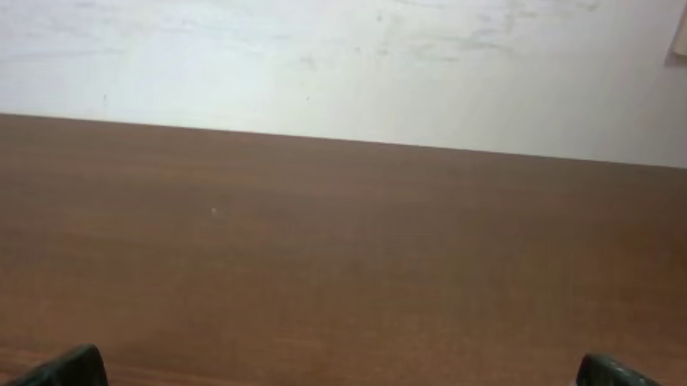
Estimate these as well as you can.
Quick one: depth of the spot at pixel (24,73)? 61.3 cm
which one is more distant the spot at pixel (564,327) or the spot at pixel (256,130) the spot at pixel (256,130)
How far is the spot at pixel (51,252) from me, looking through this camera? 39.2 cm
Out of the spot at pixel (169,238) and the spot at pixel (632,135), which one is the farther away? the spot at pixel (632,135)
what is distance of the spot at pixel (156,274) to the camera 37.5 cm
